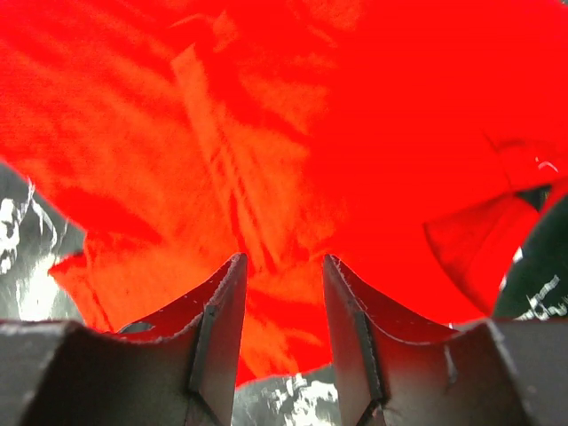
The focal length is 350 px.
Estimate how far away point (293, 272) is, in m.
0.262
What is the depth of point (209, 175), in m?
0.256
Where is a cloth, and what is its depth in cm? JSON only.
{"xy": [371, 133], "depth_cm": 22.9}
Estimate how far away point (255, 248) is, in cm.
26.3
